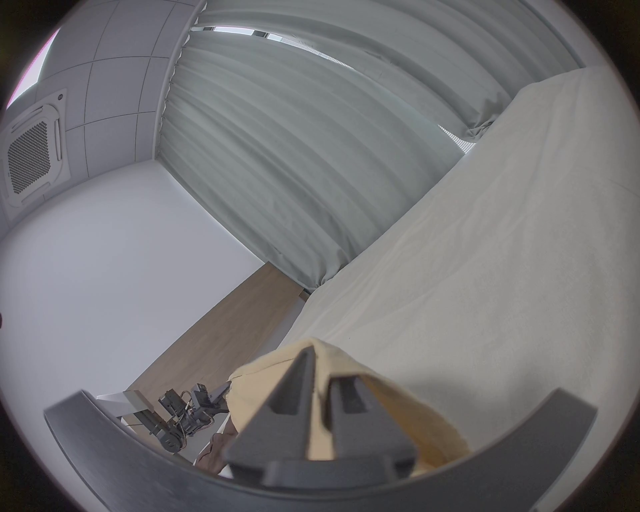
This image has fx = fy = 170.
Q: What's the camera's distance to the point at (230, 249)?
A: 54.6 in
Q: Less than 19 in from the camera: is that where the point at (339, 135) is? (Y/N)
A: N
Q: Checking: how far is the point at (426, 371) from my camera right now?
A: 6.9 in
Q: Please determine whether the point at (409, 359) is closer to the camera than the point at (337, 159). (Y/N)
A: Y
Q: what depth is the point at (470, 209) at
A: 13.2 in
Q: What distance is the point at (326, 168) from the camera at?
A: 36.8 in
